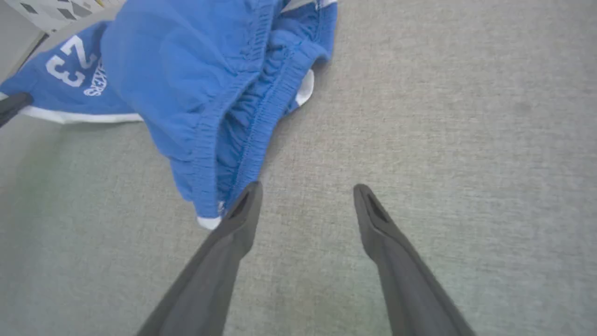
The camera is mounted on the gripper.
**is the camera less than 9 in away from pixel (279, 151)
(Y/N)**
Y

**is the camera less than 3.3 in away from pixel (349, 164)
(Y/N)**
N

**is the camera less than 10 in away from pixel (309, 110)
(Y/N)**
Y

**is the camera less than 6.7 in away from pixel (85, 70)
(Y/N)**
N

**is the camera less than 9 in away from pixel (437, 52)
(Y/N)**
Y

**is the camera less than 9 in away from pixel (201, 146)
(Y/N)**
Y

